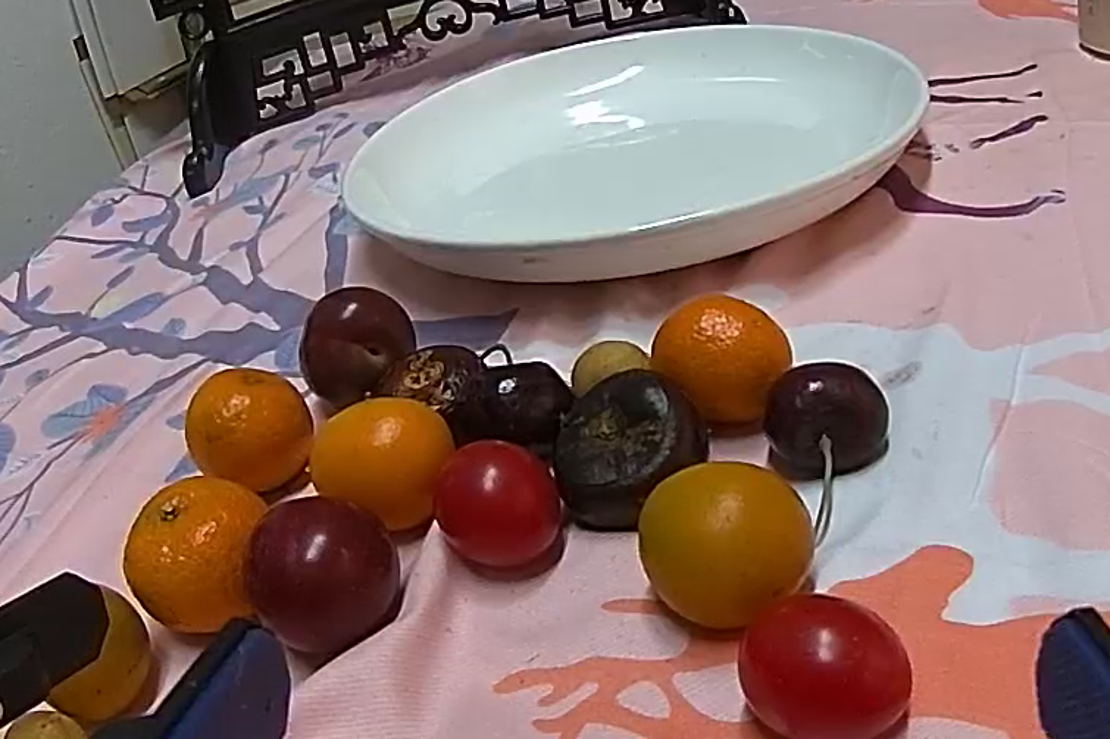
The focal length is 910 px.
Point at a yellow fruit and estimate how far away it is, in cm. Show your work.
Pixel: (724, 535)
Opposite edges: (654, 590), (792, 490)
Size in the image = √((792 - 654)² + (590 - 490)²) = 170 px
Actual size ≈ 3.6 cm
Distance from the camera = focal length × actual size / size in the image = 910 × 3.6 / 170 = 19.3 cm
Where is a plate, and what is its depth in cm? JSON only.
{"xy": [659, 150], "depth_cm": 41.6}
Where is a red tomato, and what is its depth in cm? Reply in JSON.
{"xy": [822, 667], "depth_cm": 15.5}
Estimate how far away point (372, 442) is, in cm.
22.6
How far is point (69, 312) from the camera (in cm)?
43.1
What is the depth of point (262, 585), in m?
0.193
